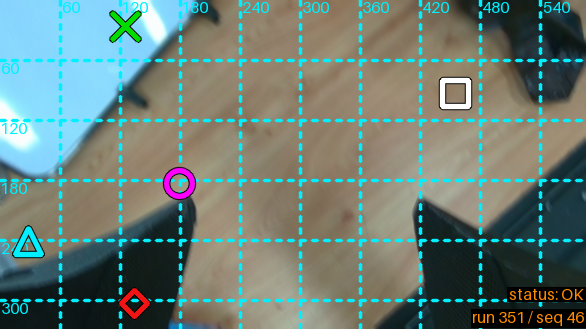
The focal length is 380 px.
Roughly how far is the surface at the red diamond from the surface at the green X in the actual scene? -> Roughly 428 mm.
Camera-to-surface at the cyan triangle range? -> Around 469 mm.
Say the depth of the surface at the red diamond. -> The camera is 99 mm from the surface at the red diamond.
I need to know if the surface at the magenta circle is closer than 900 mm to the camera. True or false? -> true
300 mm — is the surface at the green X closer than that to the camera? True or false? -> false
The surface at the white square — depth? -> 466 mm.
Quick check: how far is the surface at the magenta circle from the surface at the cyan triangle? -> roughly 200 mm
